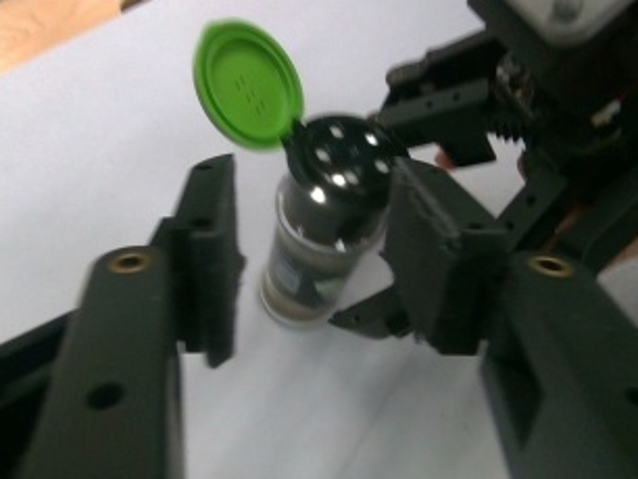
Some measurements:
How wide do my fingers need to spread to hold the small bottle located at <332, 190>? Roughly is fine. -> 36 mm
